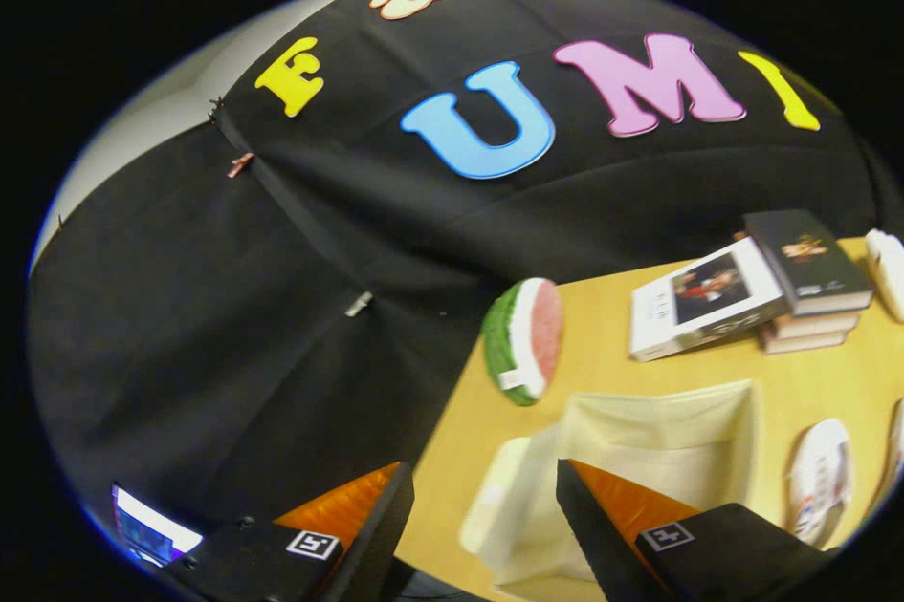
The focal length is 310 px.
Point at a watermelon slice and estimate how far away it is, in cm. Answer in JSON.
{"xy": [523, 339], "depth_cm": 54.3}
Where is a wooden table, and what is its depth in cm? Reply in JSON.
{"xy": [602, 366], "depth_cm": 54.1}
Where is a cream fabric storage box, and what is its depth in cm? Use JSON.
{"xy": [659, 442], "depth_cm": 32.8}
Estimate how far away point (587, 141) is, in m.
0.513
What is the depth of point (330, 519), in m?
0.082
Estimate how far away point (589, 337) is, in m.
0.606
